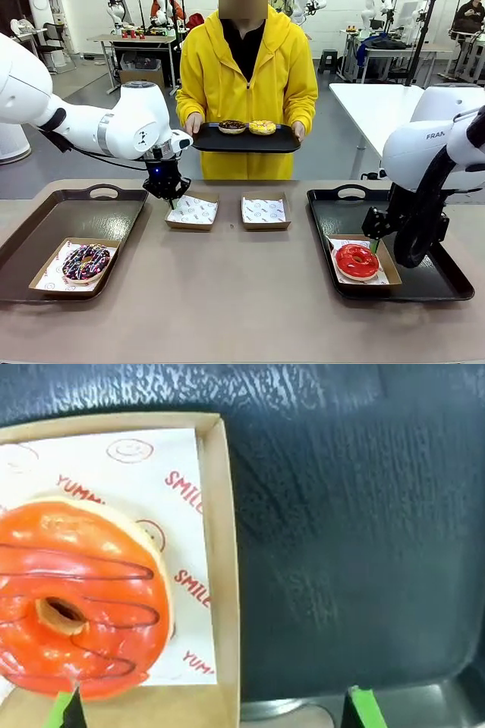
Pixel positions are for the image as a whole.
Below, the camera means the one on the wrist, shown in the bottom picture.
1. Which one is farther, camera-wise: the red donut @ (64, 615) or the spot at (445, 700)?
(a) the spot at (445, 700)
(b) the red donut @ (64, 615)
(a)
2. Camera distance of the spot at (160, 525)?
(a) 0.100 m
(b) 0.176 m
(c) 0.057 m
(b)
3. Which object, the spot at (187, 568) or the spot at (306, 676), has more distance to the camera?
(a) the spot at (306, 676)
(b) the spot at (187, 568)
(a)
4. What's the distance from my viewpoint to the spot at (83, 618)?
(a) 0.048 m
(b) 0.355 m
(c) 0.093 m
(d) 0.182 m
(d)
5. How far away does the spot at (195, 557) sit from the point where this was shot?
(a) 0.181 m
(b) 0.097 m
(a)
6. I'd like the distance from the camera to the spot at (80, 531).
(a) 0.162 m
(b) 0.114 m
(a)
